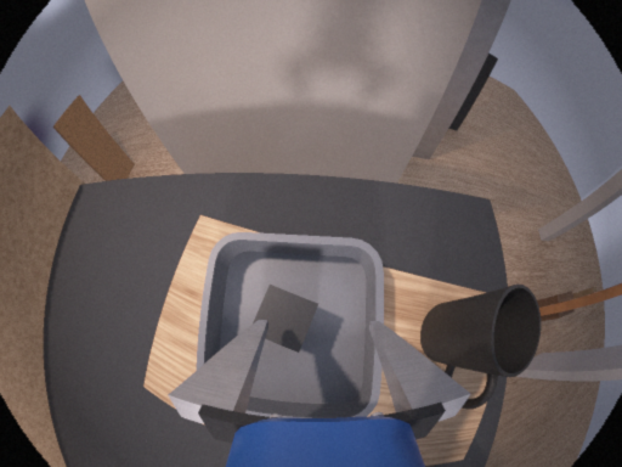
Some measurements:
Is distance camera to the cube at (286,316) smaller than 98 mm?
no

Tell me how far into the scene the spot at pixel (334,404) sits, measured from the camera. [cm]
about 17.1 cm

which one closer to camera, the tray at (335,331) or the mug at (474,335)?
the mug

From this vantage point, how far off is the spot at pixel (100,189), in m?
about 0.283 m

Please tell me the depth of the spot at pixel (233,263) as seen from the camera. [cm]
about 22.9 cm

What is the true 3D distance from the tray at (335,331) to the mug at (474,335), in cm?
about 13.1 cm

